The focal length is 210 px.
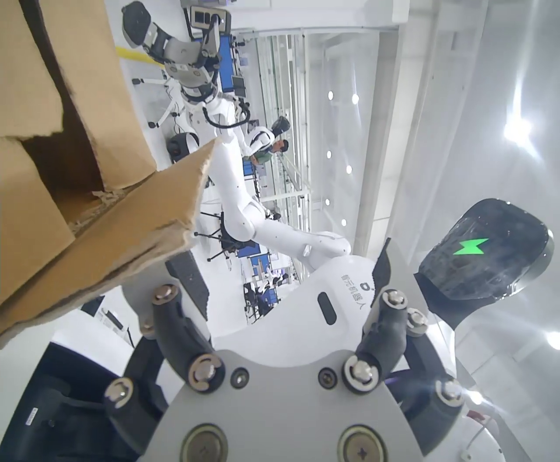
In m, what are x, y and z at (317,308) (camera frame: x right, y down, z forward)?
(0.063, 0.145, 0.395)

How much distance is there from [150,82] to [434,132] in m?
6.57

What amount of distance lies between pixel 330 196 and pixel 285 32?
18.258 ft

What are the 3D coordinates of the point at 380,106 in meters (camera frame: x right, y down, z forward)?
(3.038, -3.948, 6.461)

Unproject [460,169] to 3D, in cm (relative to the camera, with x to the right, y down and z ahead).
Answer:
(435.5, -153.7, 496.1)

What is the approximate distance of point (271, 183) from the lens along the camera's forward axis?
343.69 inches

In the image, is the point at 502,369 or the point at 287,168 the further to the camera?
the point at 287,168

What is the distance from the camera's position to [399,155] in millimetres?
6513

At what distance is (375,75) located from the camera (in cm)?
610.4

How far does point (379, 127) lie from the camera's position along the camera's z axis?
6660 millimetres

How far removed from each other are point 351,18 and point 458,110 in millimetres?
3572

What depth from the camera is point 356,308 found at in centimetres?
34.7

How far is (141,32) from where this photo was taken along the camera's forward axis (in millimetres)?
261

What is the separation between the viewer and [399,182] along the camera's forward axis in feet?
22.37

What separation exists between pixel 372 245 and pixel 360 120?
439.4cm

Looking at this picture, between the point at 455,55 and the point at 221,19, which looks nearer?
the point at 221,19

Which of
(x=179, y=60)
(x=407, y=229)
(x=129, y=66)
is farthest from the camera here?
(x=407, y=229)

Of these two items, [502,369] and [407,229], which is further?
[407,229]

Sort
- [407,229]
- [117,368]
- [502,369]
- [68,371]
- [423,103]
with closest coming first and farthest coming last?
1. [68,371]
2. [117,368]
3. [502,369]
4. [423,103]
5. [407,229]

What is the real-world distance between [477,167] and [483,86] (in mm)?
1830

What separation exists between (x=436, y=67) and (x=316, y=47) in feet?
12.05

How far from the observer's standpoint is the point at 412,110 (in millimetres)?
5960

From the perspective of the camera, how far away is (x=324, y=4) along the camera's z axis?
186.86 inches
